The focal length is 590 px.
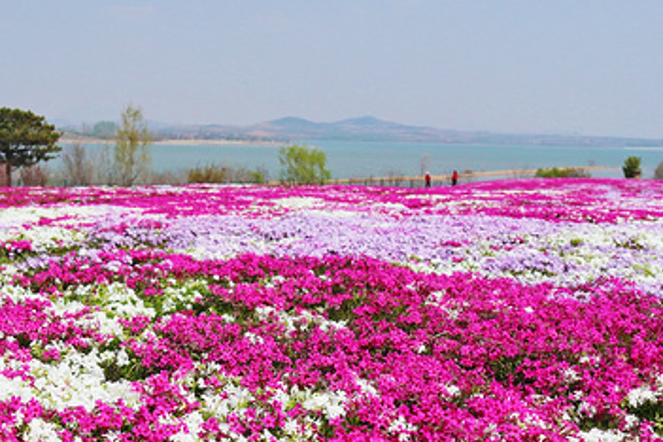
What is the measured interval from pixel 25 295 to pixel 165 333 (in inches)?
103

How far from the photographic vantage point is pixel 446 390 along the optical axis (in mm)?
6289

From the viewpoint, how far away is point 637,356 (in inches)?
298

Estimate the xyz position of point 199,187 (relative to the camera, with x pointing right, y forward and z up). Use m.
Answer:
(-8.14, 34.64, 1.96)

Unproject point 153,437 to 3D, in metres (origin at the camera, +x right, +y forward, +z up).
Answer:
(-1.56, 4.89, -1.89)

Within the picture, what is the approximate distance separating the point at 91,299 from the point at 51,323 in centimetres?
135

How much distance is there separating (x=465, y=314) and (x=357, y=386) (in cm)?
288

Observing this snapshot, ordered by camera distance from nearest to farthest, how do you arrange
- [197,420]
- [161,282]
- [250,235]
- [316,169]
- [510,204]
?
[197,420], [161,282], [250,235], [510,204], [316,169]

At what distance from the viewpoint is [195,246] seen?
488 inches

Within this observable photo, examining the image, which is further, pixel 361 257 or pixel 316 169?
pixel 316 169

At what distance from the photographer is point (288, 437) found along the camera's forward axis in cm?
523

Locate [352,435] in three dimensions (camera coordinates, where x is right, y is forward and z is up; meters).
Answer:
(0.13, 5.15, -1.84)

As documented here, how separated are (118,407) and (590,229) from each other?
49.6 feet

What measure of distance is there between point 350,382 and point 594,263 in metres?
8.16

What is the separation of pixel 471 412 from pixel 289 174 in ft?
186

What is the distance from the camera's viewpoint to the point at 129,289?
345 inches

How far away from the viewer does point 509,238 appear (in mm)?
15190

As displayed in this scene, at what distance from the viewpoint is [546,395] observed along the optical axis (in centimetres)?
659

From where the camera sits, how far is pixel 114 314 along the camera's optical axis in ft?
25.3

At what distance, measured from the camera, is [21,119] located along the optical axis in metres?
47.2

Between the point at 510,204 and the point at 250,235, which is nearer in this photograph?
the point at 250,235

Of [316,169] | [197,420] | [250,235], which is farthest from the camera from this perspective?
[316,169]

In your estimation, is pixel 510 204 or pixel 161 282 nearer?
pixel 161 282
